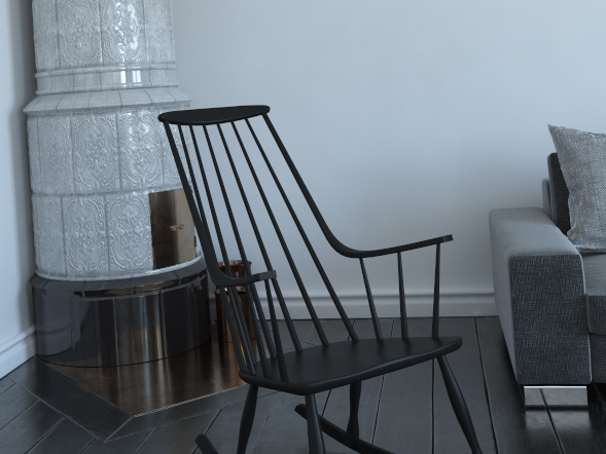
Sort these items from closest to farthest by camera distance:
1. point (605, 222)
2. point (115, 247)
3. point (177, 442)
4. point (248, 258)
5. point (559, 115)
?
point (177, 442), point (605, 222), point (115, 247), point (559, 115), point (248, 258)

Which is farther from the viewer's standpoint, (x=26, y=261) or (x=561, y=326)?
(x=26, y=261)

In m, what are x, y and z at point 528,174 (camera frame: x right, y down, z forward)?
(0.97, -0.23, 4.00)

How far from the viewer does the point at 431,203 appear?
160 inches

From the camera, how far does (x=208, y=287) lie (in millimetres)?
4030

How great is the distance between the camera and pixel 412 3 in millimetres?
3944

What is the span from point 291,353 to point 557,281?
905 millimetres

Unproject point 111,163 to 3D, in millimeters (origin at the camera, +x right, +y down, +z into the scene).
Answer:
(-759, -247, 3568)

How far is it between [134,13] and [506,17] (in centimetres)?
161

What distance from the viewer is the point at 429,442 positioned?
2.77m

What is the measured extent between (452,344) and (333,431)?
60 cm

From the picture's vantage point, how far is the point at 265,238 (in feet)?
13.8

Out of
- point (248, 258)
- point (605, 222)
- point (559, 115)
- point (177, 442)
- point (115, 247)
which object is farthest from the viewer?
point (248, 258)

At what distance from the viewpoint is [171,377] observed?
3.48m

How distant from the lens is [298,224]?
8.82 feet

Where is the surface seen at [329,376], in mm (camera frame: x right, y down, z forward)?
(58, 331, 2130)

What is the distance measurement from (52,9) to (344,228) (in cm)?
160

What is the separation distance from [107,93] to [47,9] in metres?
0.44

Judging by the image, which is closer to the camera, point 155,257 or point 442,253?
point 155,257

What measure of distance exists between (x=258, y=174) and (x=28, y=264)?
3.57 ft

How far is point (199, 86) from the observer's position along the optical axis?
4.14 metres

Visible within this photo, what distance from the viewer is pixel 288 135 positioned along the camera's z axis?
4119 mm

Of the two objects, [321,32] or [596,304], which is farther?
[321,32]
